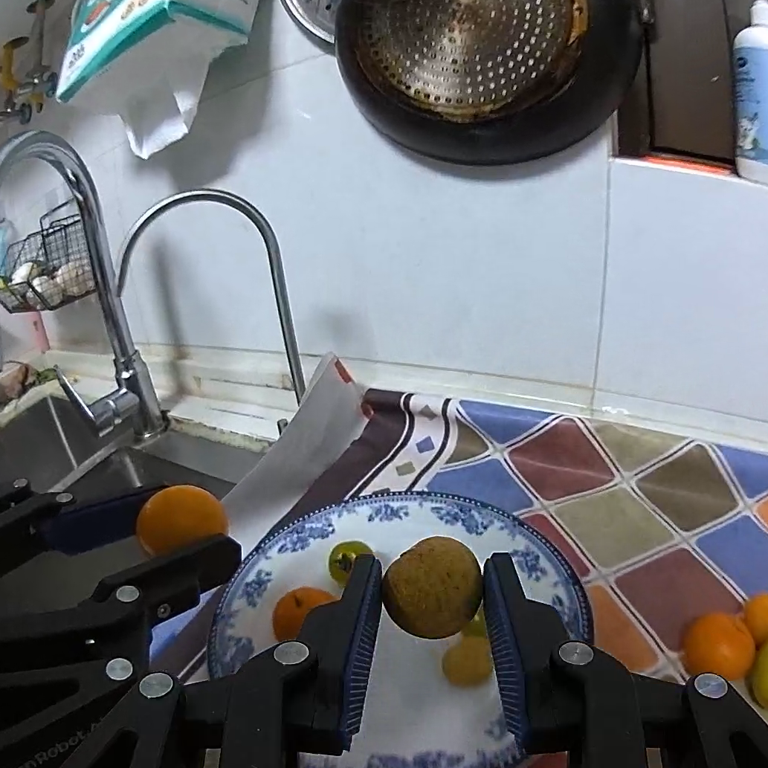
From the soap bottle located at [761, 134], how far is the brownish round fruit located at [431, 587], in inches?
14.2 in

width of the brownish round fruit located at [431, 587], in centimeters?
Close to 2.7 cm.

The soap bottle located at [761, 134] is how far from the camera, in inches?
Depth: 8.1 in.

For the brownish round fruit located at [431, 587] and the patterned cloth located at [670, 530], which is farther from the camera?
The patterned cloth is the farther one.

